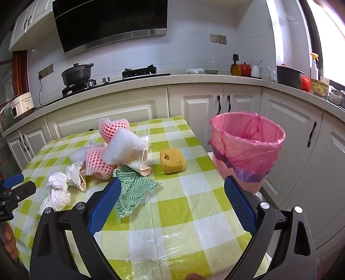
What does the yellow sponge seen at [172, 160] measure across?
[a] 0.11 metres
[b] 0.06 metres
b
ok so the cloth seen at [133, 191] and the yellow sponge seen at [172, 160], which one is further away from the camera in this shot
[a] the yellow sponge
[b] the cloth
a
